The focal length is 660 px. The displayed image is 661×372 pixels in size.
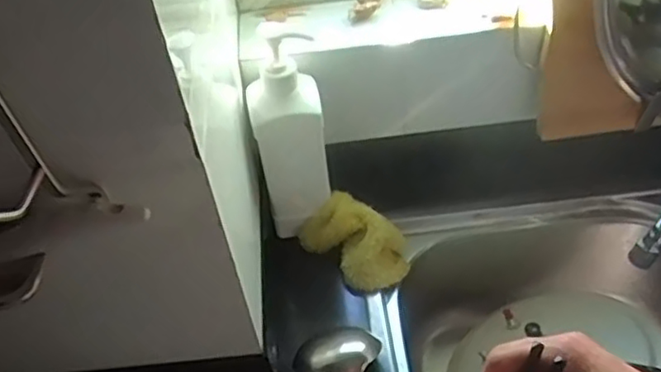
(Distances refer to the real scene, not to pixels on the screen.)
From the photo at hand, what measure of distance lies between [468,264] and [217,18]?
468mm

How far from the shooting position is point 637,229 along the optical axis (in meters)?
0.86

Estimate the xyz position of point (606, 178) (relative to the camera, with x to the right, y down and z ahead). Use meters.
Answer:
(0.357, -0.010, 0.861)

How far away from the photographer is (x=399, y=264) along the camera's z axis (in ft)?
2.66

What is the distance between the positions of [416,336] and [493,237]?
0.646ft

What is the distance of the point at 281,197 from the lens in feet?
2.58

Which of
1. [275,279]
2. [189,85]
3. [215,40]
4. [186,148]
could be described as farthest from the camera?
[275,279]

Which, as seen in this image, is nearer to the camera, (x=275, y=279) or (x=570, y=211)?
(x=570, y=211)

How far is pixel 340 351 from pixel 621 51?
1.513ft

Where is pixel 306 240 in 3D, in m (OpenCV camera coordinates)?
(-0.030, 0.068, 0.817)

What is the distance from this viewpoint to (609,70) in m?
0.75

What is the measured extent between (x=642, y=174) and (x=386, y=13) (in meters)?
0.39

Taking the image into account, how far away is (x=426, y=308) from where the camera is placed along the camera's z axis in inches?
38.63

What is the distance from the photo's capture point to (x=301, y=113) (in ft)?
2.35

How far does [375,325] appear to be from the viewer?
29.58 inches

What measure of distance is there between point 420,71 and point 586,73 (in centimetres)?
18.7

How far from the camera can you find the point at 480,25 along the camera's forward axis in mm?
755

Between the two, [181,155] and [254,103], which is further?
[254,103]

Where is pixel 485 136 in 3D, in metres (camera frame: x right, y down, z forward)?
(0.195, -0.062, 0.839)

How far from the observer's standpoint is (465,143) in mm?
840

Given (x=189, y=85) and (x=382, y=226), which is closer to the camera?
(x=189, y=85)

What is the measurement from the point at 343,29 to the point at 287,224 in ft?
0.80

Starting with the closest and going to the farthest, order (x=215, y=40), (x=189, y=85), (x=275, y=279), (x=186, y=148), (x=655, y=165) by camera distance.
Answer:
(x=186, y=148)
(x=189, y=85)
(x=215, y=40)
(x=655, y=165)
(x=275, y=279)
